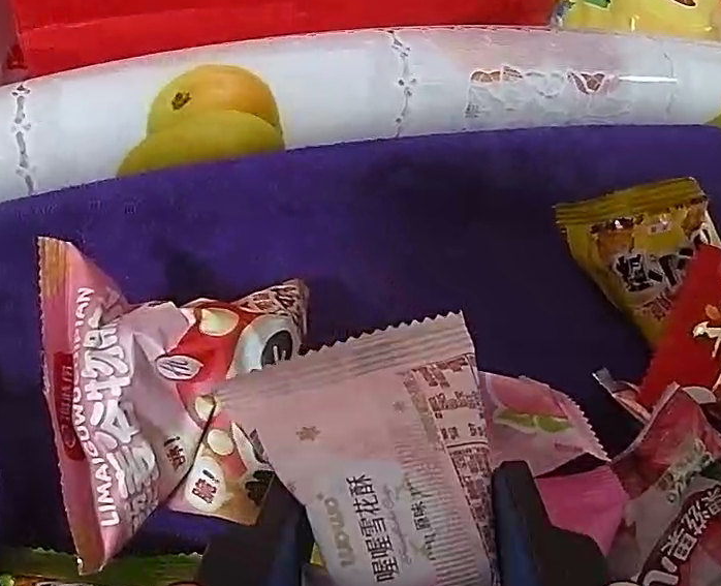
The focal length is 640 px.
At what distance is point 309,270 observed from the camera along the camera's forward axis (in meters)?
0.213

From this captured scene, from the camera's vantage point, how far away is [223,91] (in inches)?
7.19

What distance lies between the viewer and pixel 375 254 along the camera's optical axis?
0.220m

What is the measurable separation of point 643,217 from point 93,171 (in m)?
0.177

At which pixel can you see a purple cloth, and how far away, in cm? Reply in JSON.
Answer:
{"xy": [411, 189], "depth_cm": 22.0}

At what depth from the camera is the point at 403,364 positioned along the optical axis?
4.84 inches

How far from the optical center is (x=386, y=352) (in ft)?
0.409

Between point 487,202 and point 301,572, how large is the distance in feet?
0.533

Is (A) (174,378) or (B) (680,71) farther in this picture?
(B) (680,71)

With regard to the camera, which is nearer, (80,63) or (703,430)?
(703,430)

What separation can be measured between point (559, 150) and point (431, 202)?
5.6 centimetres

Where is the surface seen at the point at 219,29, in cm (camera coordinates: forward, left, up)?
(22.0, 5.3, 9.8)

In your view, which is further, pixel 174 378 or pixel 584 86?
pixel 584 86

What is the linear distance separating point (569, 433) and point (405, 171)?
0.351 feet

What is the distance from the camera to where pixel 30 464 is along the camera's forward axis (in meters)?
0.161

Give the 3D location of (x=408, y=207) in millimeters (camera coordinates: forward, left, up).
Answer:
(222, -17, 30)

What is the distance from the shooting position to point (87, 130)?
0.173 metres

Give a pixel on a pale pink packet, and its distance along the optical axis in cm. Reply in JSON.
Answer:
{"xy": [380, 427], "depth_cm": 11.2}

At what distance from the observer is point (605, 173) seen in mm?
239
